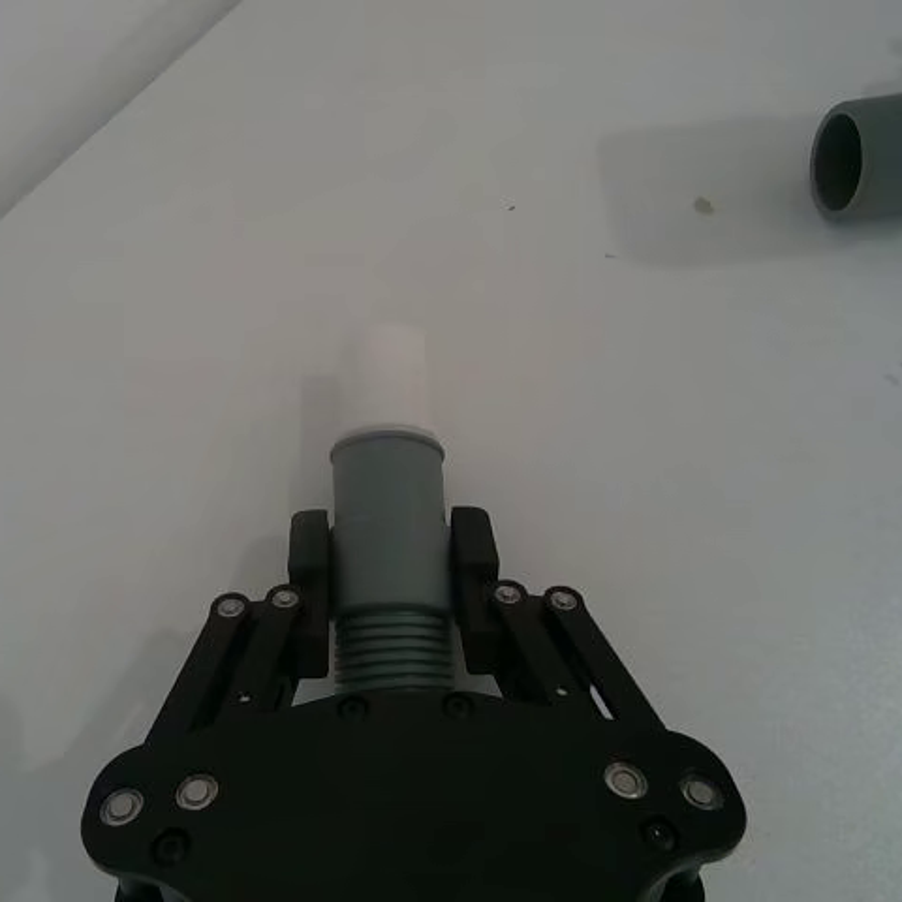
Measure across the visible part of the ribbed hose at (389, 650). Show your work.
Physical size ≈ 2.4 cm
Endpoints: (337, 650), (451, 650)
Apparent size = 451 - 337 = 114 px
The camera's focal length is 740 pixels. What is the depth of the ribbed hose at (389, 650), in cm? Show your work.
Depth = focal length · physical size / apparent size = 740 · 2.4 / 114 = 15.6 cm
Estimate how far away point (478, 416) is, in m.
0.194
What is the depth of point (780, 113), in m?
0.228
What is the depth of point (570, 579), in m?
0.172
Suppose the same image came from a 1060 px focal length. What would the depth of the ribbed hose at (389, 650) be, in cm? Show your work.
Depth = focal length · physical size / apparent size = 1060 · 2.4 / 114 = 22.3 cm
